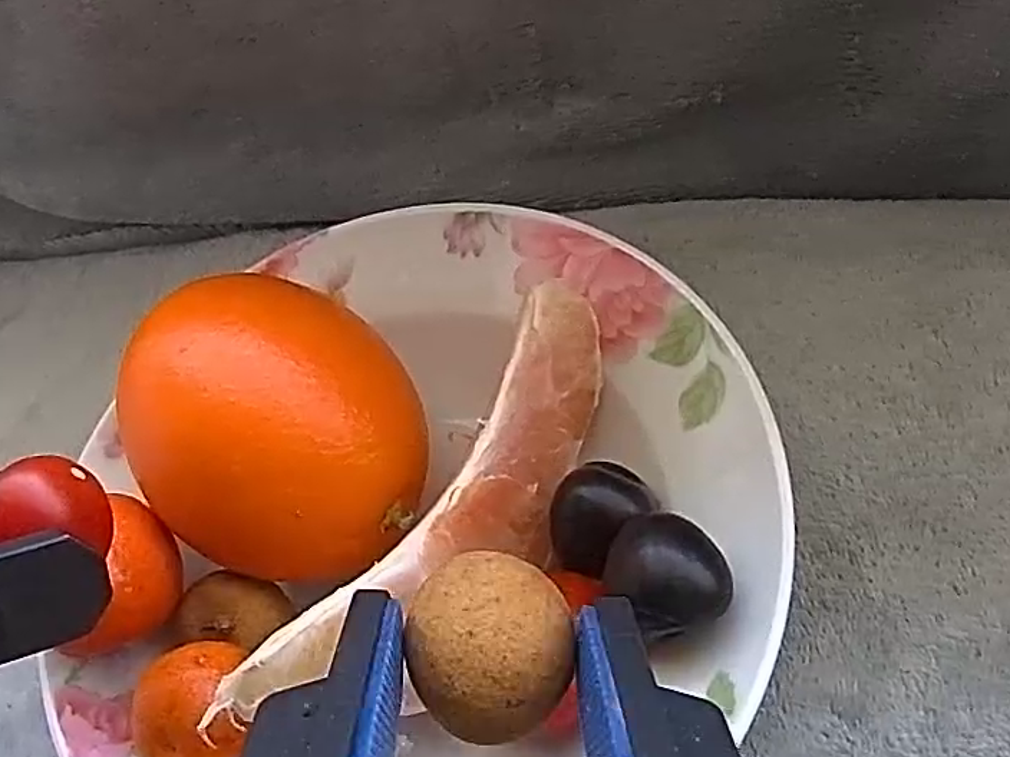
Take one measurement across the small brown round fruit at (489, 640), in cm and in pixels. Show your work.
Real span ≈ 2.8 cm
Opposite edges: (489, 551), (489, 746)
Span in the image = 746 - 551 = 195 px
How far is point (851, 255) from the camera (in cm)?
21.5
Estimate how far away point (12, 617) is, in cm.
12.1
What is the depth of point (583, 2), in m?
0.190
